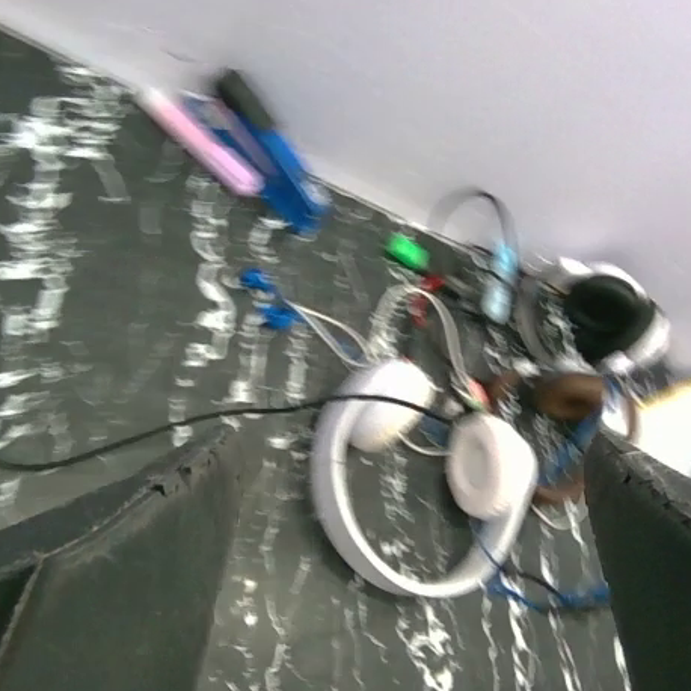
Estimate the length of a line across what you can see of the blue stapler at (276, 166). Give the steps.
Actual size ≈ 13.9 cm
Opposite edges: (215, 94), (321, 219)
Apparent size = √((321 − 215)² + (219 − 94)²) = 164 px
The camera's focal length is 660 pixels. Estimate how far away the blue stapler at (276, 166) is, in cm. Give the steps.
Distance = focal length × actual size / apparent size = 660 × 13.9 / 164 = 55.9 cm
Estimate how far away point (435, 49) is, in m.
0.574
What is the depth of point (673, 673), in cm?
9.4
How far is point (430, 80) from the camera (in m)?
0.603
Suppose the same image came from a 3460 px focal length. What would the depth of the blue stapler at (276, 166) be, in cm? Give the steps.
Distance = focal length × actual size / apparent size = 3460 × 13.9 / 164 = 293.3 cm
